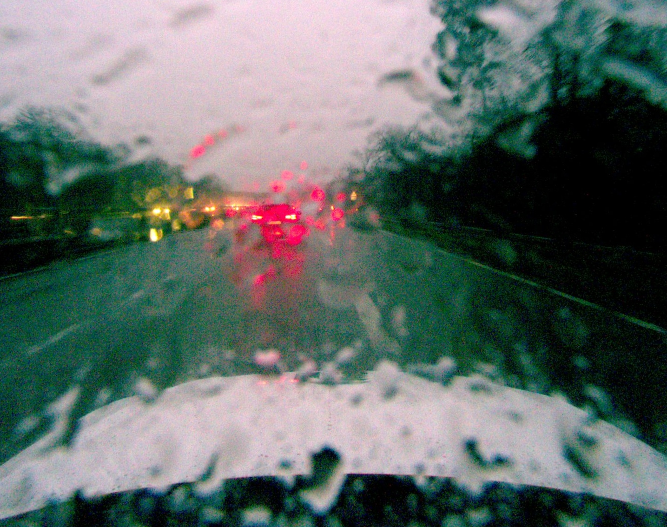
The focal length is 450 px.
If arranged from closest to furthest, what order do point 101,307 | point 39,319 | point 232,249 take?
1. point 39,319
2. point 101,307
3. point 232,249

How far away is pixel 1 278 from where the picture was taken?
9.43m

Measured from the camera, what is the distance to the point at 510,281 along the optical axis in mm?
9347

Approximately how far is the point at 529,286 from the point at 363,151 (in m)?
42.3

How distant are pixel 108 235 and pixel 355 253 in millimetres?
34062

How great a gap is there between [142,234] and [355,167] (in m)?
32.3

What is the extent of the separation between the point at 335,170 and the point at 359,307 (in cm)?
4417

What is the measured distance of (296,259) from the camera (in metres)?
16.2

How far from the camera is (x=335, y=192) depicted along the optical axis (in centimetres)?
5012

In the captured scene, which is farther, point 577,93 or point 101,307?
point 577,93

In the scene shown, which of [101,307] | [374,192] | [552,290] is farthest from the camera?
[374,192]

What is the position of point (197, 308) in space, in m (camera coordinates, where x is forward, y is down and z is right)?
(6.90, 0.64, -2.06)

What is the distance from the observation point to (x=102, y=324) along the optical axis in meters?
6.09

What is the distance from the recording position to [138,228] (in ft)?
76.7

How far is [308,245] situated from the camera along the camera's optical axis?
53.2 ft

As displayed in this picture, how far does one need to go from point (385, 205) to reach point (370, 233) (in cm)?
345

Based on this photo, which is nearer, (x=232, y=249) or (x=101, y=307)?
(x=101, y=307)

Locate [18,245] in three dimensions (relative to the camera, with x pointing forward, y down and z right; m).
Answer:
(12.90, -0.54, -9.12)

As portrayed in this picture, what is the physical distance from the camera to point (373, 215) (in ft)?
165

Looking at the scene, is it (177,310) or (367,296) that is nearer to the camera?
(177,310)

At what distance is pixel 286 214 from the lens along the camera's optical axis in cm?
1590

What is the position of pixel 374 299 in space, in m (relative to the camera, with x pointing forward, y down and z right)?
(7.35, 0.55, 0.64)

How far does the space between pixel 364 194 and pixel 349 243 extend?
564 centimetres
